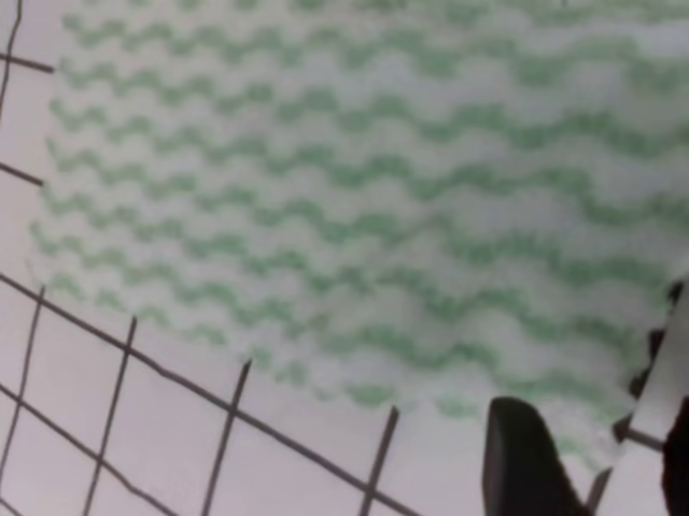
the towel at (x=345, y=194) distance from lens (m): 0.17
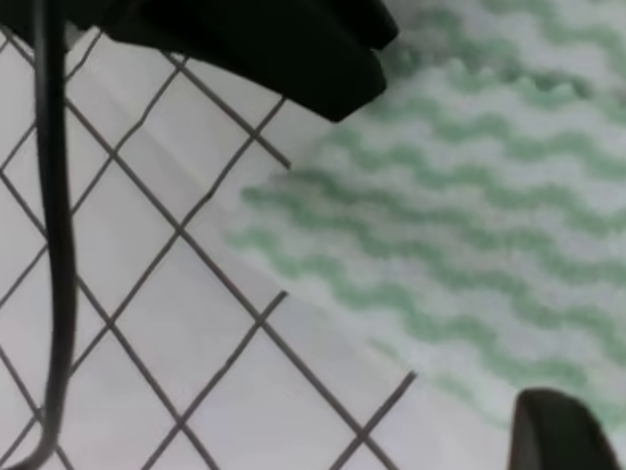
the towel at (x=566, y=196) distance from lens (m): 0.24
